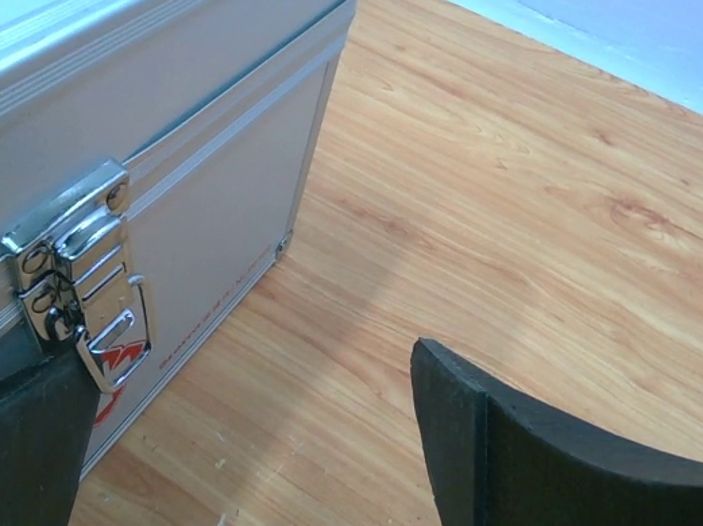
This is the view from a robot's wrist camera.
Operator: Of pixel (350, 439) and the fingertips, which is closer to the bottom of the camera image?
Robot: pixel (350, 439)
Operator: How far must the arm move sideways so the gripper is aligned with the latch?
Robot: 35 mm left
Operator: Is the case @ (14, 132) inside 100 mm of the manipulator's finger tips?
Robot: yes
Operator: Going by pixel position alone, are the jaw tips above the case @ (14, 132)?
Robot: no
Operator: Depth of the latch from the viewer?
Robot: around 125 mm
